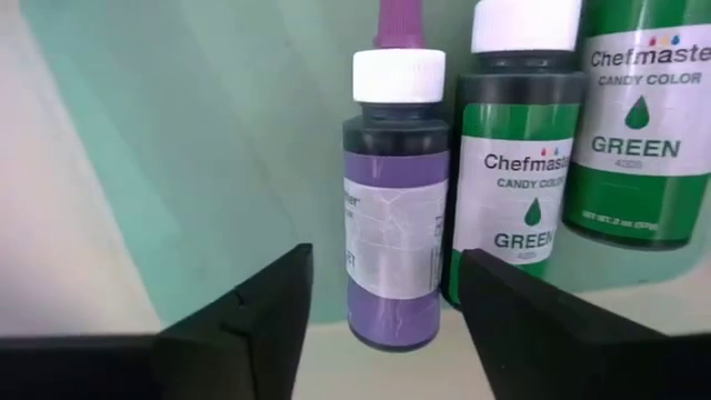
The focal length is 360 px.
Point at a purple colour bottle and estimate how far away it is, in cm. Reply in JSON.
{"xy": [396, 138], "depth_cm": 10.4}
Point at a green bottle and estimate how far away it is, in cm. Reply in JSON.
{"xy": [640, 167], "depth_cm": 10.0}
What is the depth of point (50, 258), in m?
0.172
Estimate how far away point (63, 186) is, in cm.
15.9
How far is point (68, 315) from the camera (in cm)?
18.2
